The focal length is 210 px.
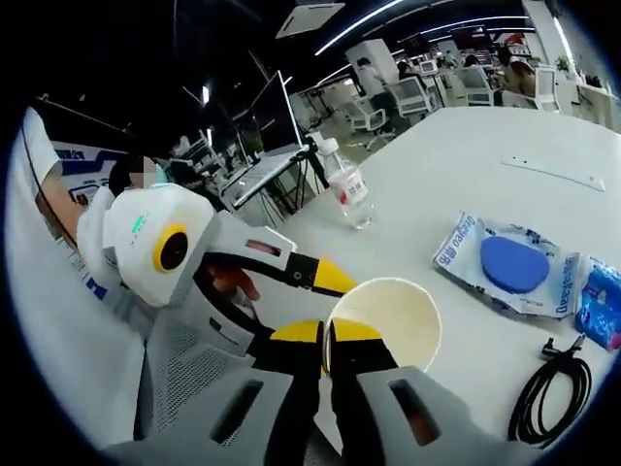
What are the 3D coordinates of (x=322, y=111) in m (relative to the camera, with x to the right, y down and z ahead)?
(0.086, -3.100, 4.862)

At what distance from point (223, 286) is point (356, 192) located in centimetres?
25.3

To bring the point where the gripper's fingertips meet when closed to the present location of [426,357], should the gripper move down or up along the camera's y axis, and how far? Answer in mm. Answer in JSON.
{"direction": "down", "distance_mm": 23}

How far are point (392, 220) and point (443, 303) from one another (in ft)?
0.628

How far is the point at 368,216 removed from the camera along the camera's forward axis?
1.204ft

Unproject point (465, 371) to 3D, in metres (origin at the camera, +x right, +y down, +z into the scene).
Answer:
(0.141, 0.139, 0.122)

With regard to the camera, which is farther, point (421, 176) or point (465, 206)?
point (421, 176)

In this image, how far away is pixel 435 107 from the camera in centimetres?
224.2

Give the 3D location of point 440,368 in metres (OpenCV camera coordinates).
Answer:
(0.120, 0.140, 0.141)

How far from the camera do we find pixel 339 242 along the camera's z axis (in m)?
0.387

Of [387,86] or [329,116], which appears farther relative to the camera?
[329,116]

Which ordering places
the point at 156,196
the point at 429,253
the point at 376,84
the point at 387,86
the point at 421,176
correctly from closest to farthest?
the point at 156,196 < the point at 429,253 < the point at 421,176 < the point at 387,86 < the point at 376,84

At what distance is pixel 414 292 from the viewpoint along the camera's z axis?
0.368ft

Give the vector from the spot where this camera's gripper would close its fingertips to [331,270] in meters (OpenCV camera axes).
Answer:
(-0.003, -0.025, 0.016)

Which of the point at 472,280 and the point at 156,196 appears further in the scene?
the point at 472,280

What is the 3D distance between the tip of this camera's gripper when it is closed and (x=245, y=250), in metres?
0.075

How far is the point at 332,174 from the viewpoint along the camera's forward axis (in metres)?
0.327

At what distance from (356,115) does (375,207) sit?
2.938 meters

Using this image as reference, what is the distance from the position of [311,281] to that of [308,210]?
0.435m

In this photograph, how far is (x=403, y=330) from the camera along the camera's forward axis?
109 mm

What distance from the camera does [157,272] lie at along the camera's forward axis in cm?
7.7

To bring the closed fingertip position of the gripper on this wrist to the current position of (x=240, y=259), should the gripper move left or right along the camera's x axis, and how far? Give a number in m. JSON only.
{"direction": "left", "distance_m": 0.067}

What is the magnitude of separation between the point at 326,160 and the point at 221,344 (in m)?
0.294

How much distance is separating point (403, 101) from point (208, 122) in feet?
12.344

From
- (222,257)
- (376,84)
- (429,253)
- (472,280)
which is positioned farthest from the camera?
(376,84)

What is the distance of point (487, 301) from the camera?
161 millimetres

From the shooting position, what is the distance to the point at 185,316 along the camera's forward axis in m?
0.108
